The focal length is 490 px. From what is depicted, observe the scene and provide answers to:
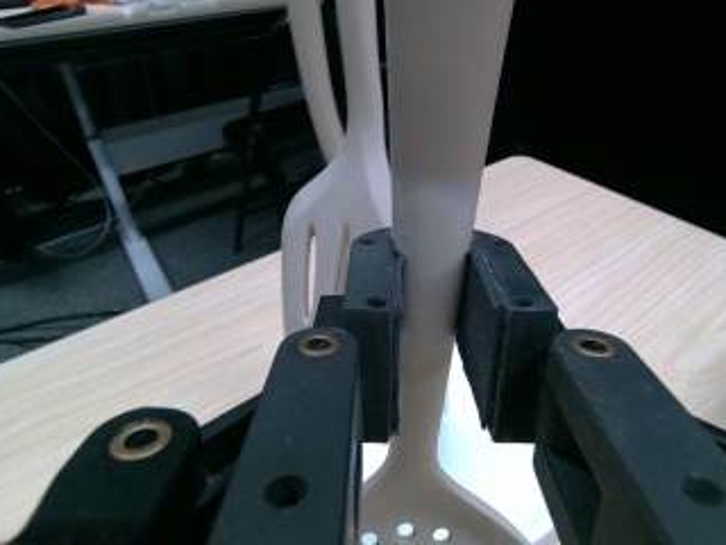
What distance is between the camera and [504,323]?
3.11 inches

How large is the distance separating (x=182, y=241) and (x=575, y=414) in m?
1.78

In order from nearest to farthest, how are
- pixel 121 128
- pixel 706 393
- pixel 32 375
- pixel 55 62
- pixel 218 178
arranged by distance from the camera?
1. pixel 706 393
2. pixel 32 375
3. pixel 55 62
4. pixel 121 128
5. pixel 218 178

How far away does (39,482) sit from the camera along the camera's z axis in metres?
0.33

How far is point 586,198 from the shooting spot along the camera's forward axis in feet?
1.91

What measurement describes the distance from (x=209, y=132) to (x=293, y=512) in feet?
5.71

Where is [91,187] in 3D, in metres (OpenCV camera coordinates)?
(-1.011, -0.319, 1.903)

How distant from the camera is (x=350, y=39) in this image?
0.17 meters

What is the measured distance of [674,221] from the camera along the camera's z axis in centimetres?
52.9

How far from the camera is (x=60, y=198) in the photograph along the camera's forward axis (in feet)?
6.23

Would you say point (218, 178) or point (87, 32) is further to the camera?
point (218, 178)

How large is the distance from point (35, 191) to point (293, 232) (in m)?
2.04

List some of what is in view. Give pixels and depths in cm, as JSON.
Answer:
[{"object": "slotted spoon", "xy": [441, 160], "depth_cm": 8.2}, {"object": "hanging spatula", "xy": [327, 214], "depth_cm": 21.1}]

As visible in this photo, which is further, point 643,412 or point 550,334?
point 550,334

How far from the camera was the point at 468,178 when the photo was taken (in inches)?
3.36

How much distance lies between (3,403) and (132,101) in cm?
147.9

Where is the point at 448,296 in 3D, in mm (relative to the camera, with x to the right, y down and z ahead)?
(17, 5, 100)

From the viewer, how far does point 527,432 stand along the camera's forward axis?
0.281 feet
